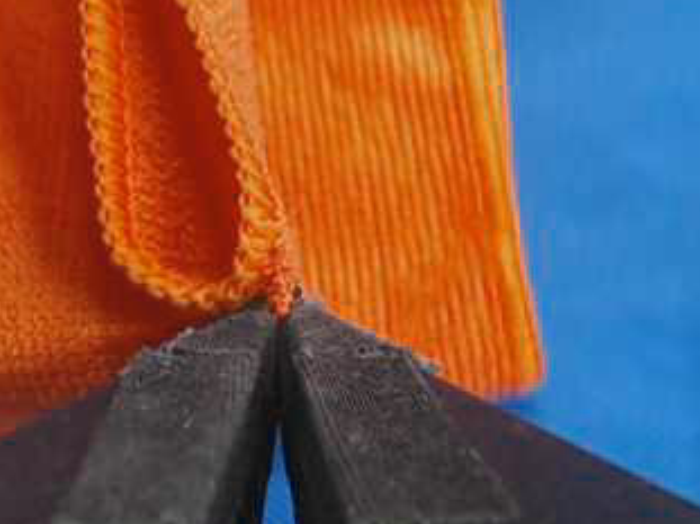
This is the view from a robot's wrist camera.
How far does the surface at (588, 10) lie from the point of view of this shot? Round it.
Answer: 24 centimetres
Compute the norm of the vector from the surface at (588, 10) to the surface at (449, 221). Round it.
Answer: 6 centimetres
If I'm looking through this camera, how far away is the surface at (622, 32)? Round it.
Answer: 24 centimetres
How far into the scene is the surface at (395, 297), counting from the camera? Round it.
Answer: 20 centimetres
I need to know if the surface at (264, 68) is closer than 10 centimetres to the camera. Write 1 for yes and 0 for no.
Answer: 0
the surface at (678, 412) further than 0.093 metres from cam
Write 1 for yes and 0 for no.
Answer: 1
